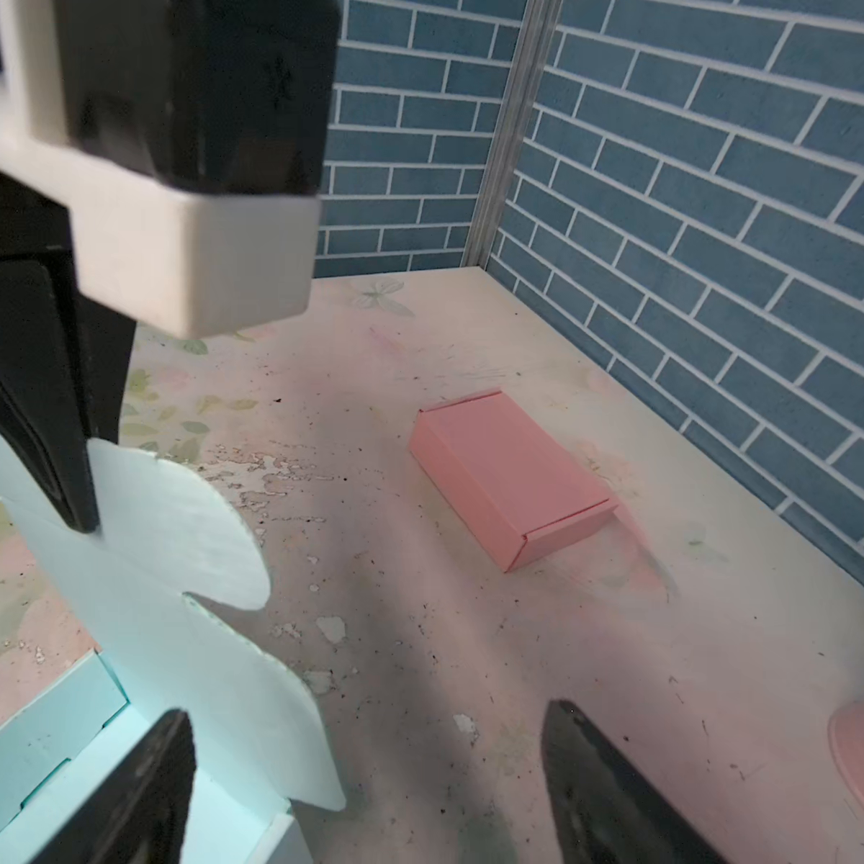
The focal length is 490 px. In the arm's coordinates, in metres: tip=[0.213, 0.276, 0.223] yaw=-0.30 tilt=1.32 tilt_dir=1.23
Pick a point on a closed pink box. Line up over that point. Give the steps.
Closed pink box: at (509, 479)
Going straight down, the gripper lands: below the image
Offset right in the image ≈ 0.155 m
Offset up in the image ≈ 0.251 m
Image right, in the arm's axes = (cos(yaw), sin(yaw)) = (cos(-0.30), sin(-0.30)) = (0.955, -0.296)
Image up, in the arm's axes = (-sin(yaw), cos(yaw)) = (0.296, 0.955)
Move = offset right × image right + offset up × image up = 0.155 × (0.955, -0.296) + 0.251 × (0.296, 0.955) = (0.222, 0.194) m
Goal = tip + move = (0.213, 0.276) + (0.222, 0.194) = (0.435, 0.470) m
Distance to move = √(0.222² + 0.194²) = 0.295 m
Lined up before moving (within 0.02 m)? 0.295 ≥ 0.02, so no
